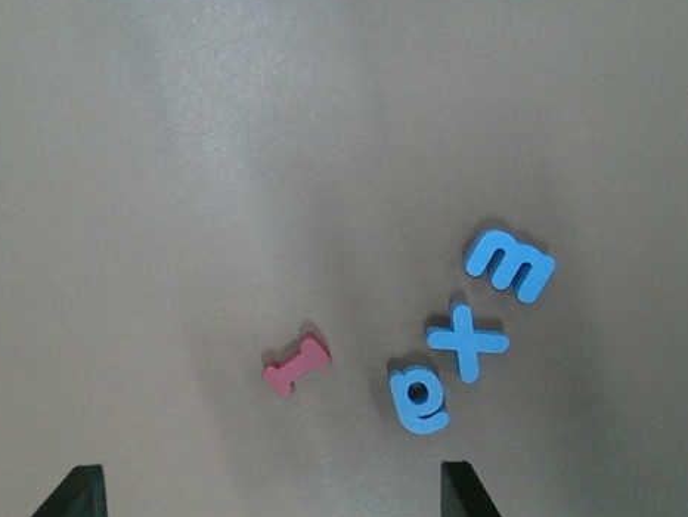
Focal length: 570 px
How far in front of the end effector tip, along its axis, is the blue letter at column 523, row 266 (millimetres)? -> 108 millimetres
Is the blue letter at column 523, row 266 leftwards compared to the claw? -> nope
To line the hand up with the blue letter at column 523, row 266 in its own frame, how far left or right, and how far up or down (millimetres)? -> right by 111 millimetres, up by 47 millimetres
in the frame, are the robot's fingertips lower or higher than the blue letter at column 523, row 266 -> lower
